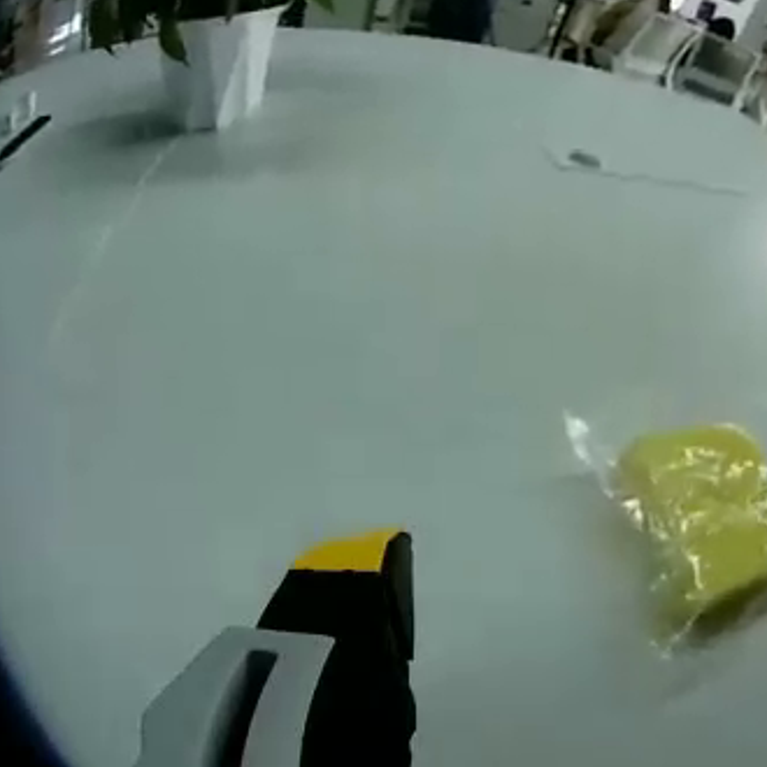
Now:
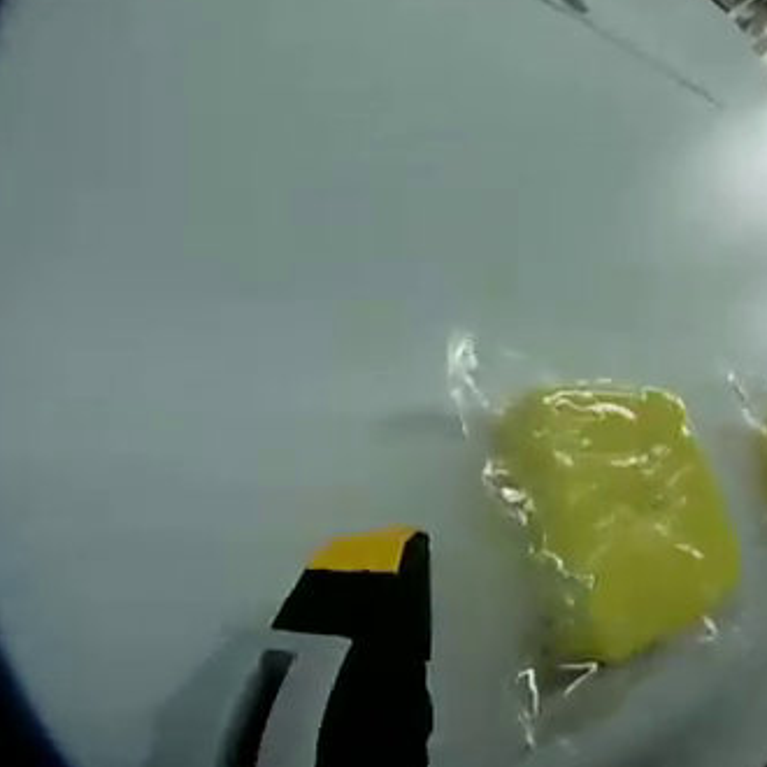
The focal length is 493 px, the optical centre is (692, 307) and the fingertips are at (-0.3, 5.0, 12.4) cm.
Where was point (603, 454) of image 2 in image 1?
[688, 472]
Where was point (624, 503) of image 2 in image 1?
[709, 498]
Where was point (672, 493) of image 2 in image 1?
[747, 488]
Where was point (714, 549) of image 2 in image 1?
out of view
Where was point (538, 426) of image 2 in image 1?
[640, 460]
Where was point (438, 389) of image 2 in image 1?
[567, 456]
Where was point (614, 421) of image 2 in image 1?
[695, 448]
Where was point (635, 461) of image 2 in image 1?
[714, 472]
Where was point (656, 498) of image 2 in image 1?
[734, 494]
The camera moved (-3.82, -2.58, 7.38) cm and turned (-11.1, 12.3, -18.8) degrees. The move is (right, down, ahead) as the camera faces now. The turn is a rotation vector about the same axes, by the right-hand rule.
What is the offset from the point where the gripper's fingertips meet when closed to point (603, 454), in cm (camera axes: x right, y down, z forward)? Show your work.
Match in image 1: (688, 472)
Lens distortion: small
Without the rotation = (688, 472) rotated by (11.1, -12.3, 18.8) degrees = (547, 349)
Parallax in y = 349 - 454 = -105 px
Pixels from centre = 349 - 307 = 42 px
Depth = (focal length * move down - pixels from centre * move ahead) / parallax = (493 * (-2.58) - 42 * 7.38) / (-105) = (-1271.94 - 309.96) / (-105) = -1581.9 / (-105) = 15.1 cm
Right of the camera ≈ -2.8 cm
Down from the camera ≈ 4.7 cm
From the fingertips = (right, down, depth) - fingertips = (-2.8, 4.7, 15.1) - (-0.3, 5.0, 12.4) = (-2.5, -0.3, 2.7) cm
Between the fingers? no
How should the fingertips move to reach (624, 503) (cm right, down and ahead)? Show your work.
Match in image 1: (709, 498)
Lens distortion: small
Without the rotation = (709, 498) rotated by (11.1, -12.3, 18.8) degrees = (560, 378)
Parallax in y = 378 - 503 = -125 px
Pixels from centre = 378 - 307 = 71 px
Depth = (focal length * move down - pixels from centre * move ahead) / parallax = (493 * (-2.58) - 71 * 7.38) / (-125) = (-1271.94 - 523.98) / (-125) = -1795.92 / (-125) = 14.4 cm
Right of the camera ≈ -2.1 cm
Down from the camera ≈ 6.1 cm
From the fingertips = (right, down, depth) - fingertips = (-2.1, 6.1, 14.4) - (-0.3, 5.0, 12.4) = (-1.8, 1.1, 2.0) cm
Between the fingers? no
